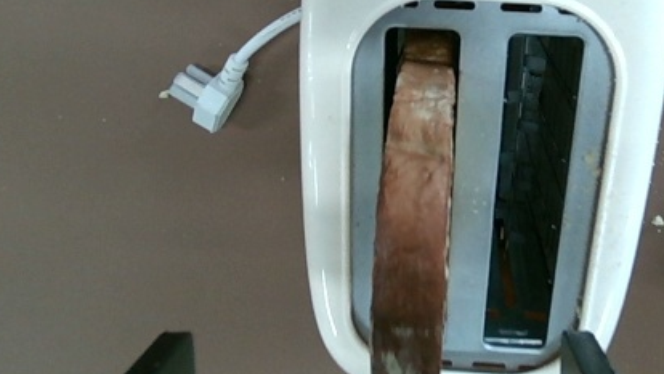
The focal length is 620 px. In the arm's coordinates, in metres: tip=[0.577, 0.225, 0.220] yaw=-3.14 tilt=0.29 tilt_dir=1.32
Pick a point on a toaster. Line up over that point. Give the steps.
Toaster: pixel (648, 37)
Where the gripper would land: (380, 344)
Error right in the picture ~ 0.081 m
Error up in the picture ~ 0.065 m
Picture right, in the arm's axes = (cos(yaw), sin(yaw)) = (cos(-3.14), sin(-3.14)) = (-1.000, -0.002)
Picture up, in the arm's axes = (-sin(yaw), cos(yaw)) = (0.002, -1.000)
Move = error right * picture right + error up * picture up = 0.081 * (-1.000, -0.002) + 0.065 * (0.002, -1.000) = (-0.081, -0.065) m
New position = tip + move = (0.577, 0.225) + (-0.081, -0.065) = (0.496, 0.160) m
Length of the move = sqrt((-0.081)**2 + (-0.065)**2) = 0.104 m
Lined up before the move (within 0.02 m)? 0.104 >= 0.02, so no
